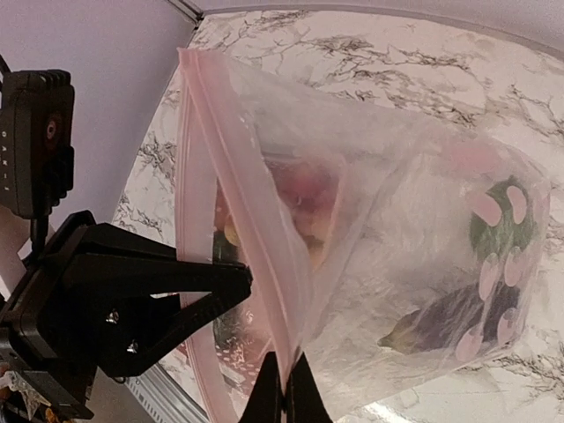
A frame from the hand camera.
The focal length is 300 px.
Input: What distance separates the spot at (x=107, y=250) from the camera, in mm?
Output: Its depth is about 125 millimeters.
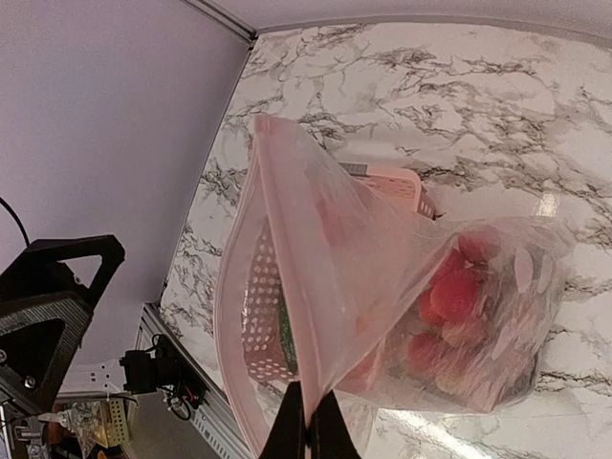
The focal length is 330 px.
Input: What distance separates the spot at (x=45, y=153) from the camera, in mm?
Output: Its depth is about 506 millimeters.
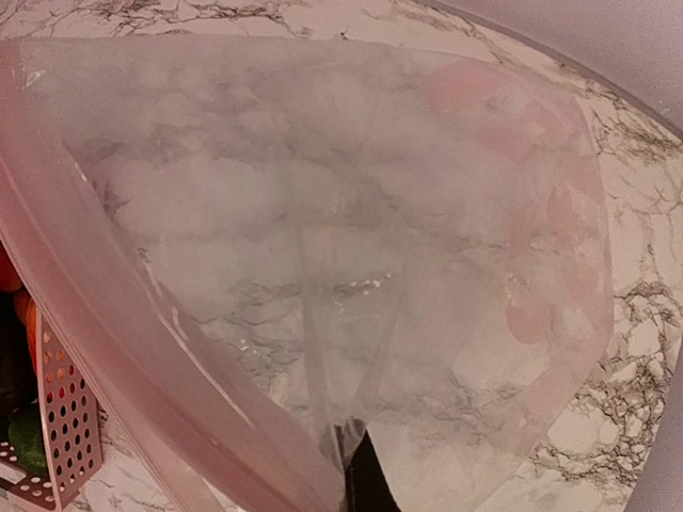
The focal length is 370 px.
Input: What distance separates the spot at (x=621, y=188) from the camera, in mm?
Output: Its depth is about 295 millimeters.
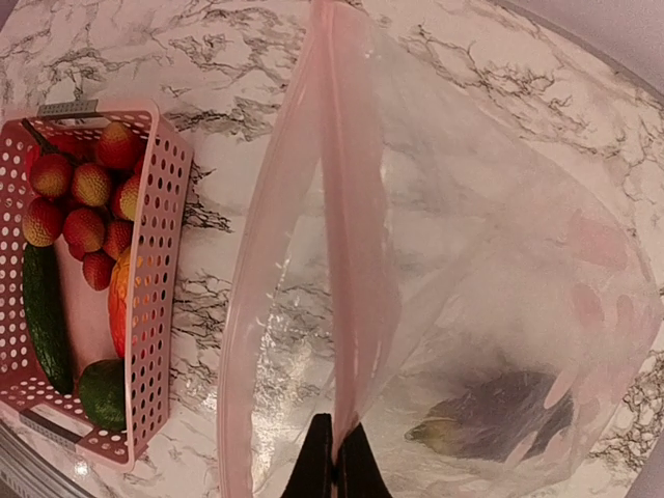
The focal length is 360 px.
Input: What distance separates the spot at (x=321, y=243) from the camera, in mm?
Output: Its depth is about 296 millimeters.
